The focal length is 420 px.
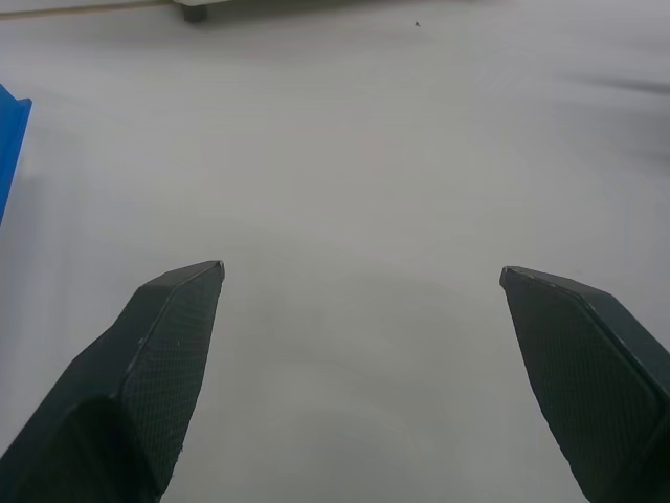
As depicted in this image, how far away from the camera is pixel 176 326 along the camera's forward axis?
0.234 feet

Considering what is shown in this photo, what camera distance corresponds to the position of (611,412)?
0.206 feet

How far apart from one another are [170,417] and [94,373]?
16mm

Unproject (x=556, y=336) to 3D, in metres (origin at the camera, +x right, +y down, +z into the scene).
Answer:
(0.041, 0.016, 0.077)

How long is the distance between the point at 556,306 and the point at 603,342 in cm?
1.4

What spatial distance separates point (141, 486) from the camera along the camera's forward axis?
0.06 meters

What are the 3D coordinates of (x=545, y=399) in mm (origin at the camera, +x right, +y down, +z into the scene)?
(41, 29, 80)

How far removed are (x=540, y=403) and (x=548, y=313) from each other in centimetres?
1.9

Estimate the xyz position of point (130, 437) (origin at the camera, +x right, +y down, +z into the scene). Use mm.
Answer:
(-29, 27, 59)

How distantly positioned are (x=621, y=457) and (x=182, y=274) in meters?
0.08

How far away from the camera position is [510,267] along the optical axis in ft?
0.33

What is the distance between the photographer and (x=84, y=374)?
2.30 inches

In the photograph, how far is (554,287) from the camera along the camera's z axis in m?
0.08

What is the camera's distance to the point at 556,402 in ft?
0.25

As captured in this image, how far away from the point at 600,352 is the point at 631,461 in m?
0.02

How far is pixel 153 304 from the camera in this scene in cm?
6.9

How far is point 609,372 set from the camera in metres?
0.06
